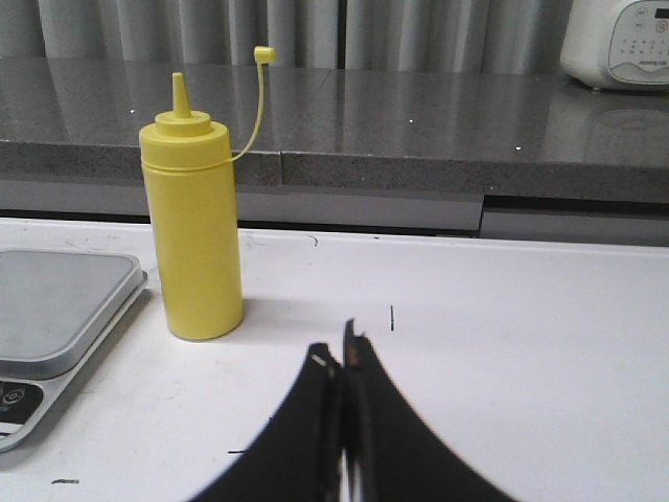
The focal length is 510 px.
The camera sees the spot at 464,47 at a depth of 108.0 cm.
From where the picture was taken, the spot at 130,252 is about 54.7 cm away.
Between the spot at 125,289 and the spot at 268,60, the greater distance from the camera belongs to the spot at 125,289.
